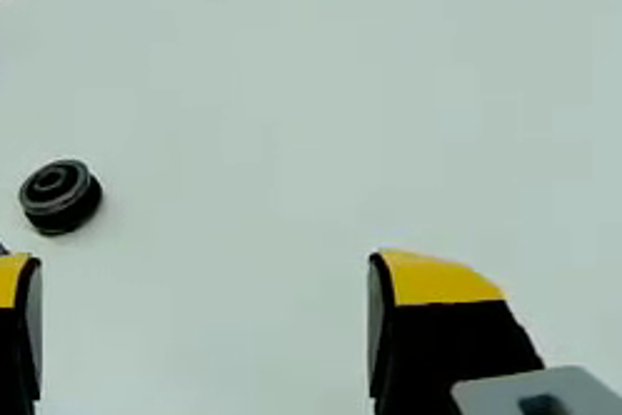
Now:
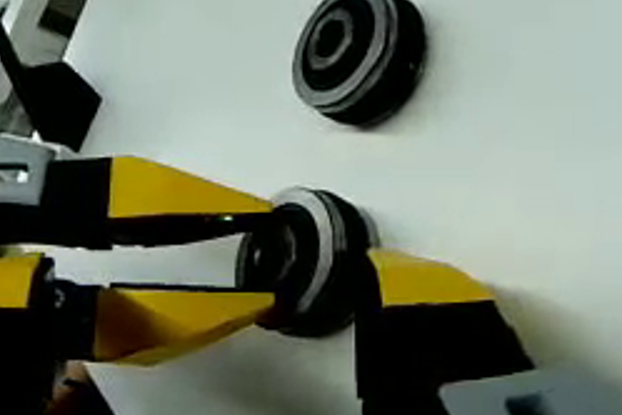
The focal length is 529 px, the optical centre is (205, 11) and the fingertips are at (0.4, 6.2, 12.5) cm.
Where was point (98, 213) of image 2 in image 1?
out of view
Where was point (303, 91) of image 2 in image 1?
[23, 195]
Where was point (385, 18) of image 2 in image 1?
[81, 185]
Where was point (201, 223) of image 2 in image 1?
out of view
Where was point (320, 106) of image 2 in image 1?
[26, 206]
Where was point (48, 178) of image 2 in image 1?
out of view
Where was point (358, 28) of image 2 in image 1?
[65, 182]
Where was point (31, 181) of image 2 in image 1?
out of view
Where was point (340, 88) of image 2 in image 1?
[40, 204]
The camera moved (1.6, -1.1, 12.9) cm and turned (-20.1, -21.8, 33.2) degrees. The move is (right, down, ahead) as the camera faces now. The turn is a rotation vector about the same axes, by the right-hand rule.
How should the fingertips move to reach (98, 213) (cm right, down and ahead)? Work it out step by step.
Same point in image 1: out of view, so can't triangulate
Depth by eye ≈ 13.9 cm
Right of the camera ≈ -3.0 cm
Down from the camera ≈ 5.7 cm
From the fingertips = (right, down, depth) - fingertips = (-3.0, 5.7, 13.9) - (0.4, 6.2, 12.5) = (-3.4, -0.5, 1.4) cm
Would the fingertips close on that exact spot? maybe
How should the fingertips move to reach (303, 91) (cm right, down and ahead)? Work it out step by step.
Same point in image 1: (23, 195)
Lens distortion: too large to triangulate
Depth by eye ≈ 16.0 cm
Right of the camera = (x - centre x) × depth / focal length = (303 - 205) × 16.0 / 529 = 3.0 cm
Down from the camera = (y - centre y) × depth / focal length = (91 - 11) × 16.0 / 529 = 2.4 cm
From the fingertips = (right, down, depth) - fingertips = (3.0, 2.4, 16.0) - (0.4, 6.2, 12.5) = (2.6, -3.8, 3.5) cm
Would the fingertips close on that exact spot? no
